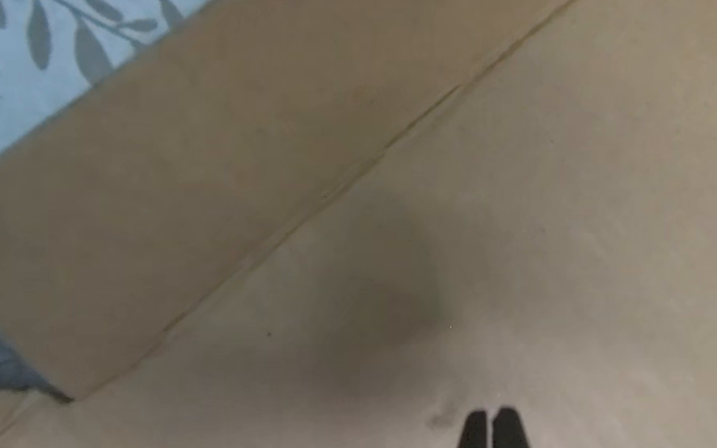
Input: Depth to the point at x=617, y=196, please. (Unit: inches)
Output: about 4.6 inches
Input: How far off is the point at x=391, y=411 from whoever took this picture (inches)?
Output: about 5.0 inches
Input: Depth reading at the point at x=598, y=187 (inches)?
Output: about 4.6 inches
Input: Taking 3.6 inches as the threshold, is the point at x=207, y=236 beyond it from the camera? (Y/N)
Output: Y
